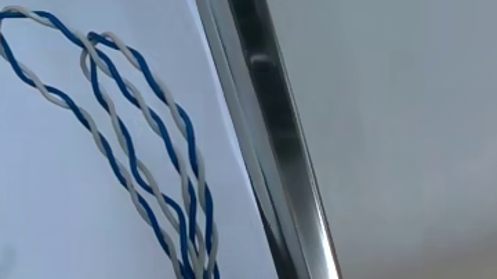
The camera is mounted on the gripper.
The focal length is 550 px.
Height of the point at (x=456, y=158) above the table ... 0.0 inches
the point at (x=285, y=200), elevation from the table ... 1.1 inches
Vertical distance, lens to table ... 8.3 inches
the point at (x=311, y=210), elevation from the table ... 1.2 inches
